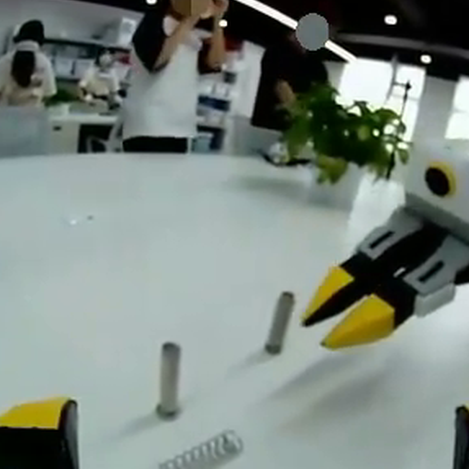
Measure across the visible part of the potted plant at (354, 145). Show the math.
Real span: about 32.6 cm
Opposite edges: (291, 106), (391, 169)
Span in pixels = sqrt((391 - 291)^2 + (169 - 106)^2) = 118 px
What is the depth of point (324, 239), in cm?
63.4
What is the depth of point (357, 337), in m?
0.212
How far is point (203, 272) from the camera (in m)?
0.417
